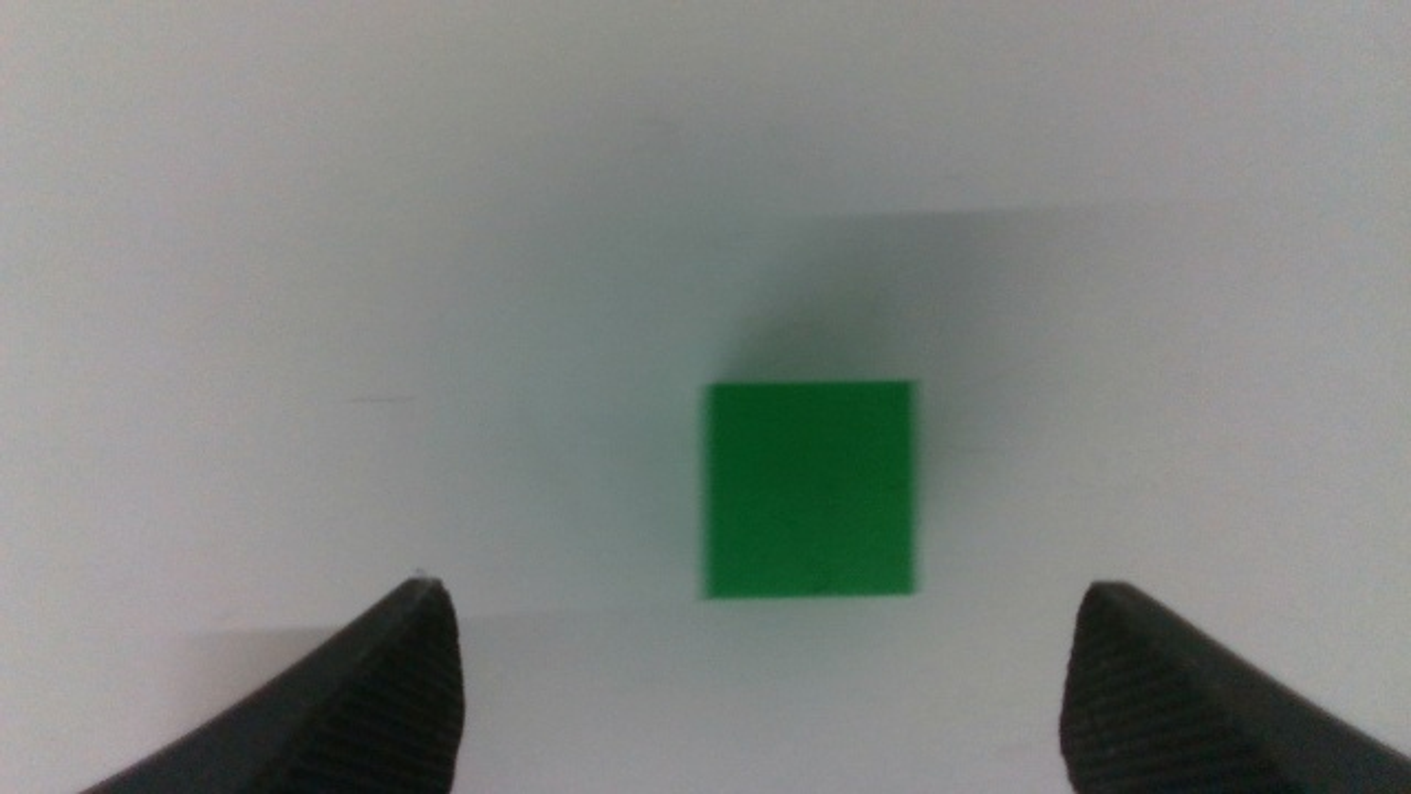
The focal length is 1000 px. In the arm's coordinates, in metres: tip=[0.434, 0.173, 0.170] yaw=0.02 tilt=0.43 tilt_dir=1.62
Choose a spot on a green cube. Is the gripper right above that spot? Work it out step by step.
Green cube: pixel (810, 477)
Going straight down, the gripper lands at: (740, 566)
Error right in the image: about 0.016 m
Error up in the image: about 0.022 m
Image right, in the arm's axes = (cos(yaw), sin(yaw)) = (cos(0.02), sin(0.02)) = (1.000, 0.020)
Image up, in the arm's axes = (-sin(yaw), cos(yaw)) = (-0.020, 1.000)
Move = error right * image right + error up * image up = 0.016 * (1.000, 0.020) + 0.022 * (-0.020, 1.000) = (0.016, 0.022) m
Goal = tip + move = (0.434, 0.173) + (0.016, 0.022) = (0.450, 0.195) m
Length of the move = sqrt(0.016^2 + 0.022^2) = 0.027 m
Lined up (within 0.02 m)? 0.027 >= 0.02, so no
